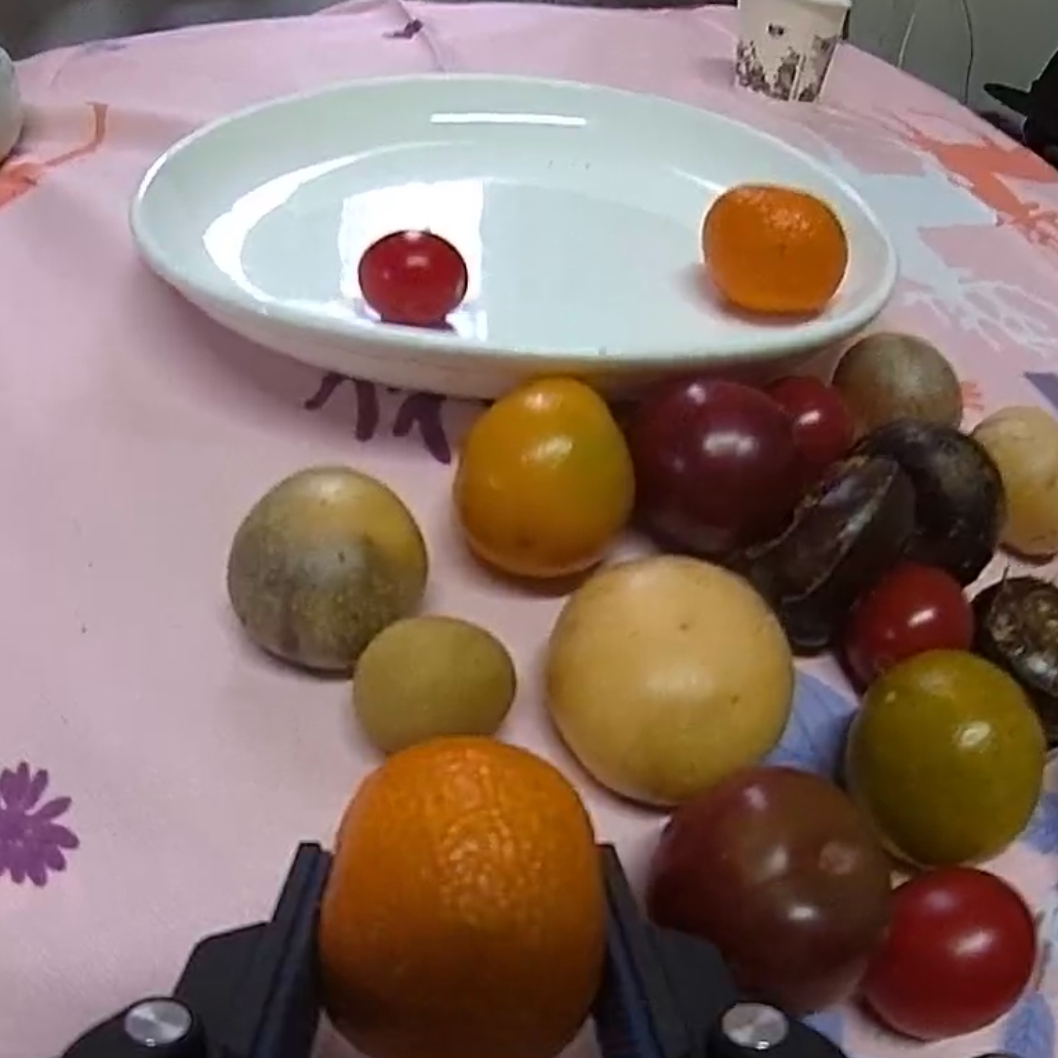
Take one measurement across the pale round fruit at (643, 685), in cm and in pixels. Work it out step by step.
True span ≈ 4.4 cm
Edges: (556, 732), (774, 616)
Span in pixels = √((774 - 556)² + (732 - 616)²) = 247 px
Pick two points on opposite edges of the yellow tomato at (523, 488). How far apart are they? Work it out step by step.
True span ≈ 3.8 cm
Edges: (455, 511), (629, 453)
Span in pixels = √((629 - 455)² + (511 - 453)²) = 183 px
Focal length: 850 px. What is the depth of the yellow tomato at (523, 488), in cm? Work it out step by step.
Distance = focal length × true span / span in pixels = 850 × 3.8 / 183 = 17.7 cm
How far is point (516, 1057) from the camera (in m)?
0.093
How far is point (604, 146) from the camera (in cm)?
32.0
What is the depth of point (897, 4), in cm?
86.8
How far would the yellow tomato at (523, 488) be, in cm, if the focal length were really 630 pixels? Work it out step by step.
Distance = focal length × true span / span in pixels = 630 × 3.8 / 183 = 13.1 cm
